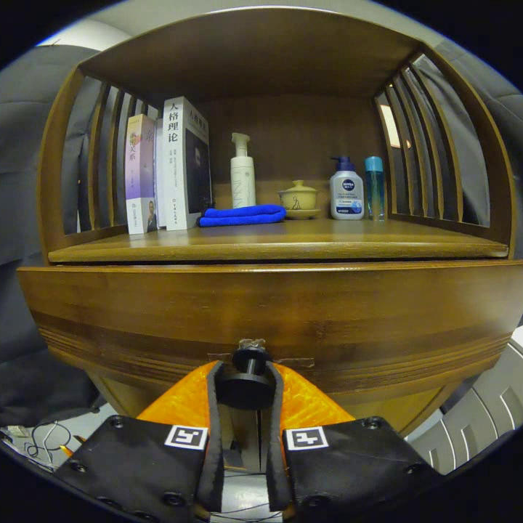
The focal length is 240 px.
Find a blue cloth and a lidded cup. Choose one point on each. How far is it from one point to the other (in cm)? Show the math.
Blue cloth: at (242, 216), depth ≈ 36.5 cm
Lidded cup: at (298, 198), depth ≈ 40.3 cm
Gap across the image ≈ 11.0 cm
Depth gap = 40.3 - 36.5 = 3.8 cm
Distance = √(gap across the image² + depth gap²) = √(11.0² + 3.8²) = 11.6 cm
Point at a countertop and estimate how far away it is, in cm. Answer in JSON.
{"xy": [281, 247], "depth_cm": 17.2}
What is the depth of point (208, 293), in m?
0.149
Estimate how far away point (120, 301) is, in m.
0.162
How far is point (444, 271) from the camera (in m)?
0.126
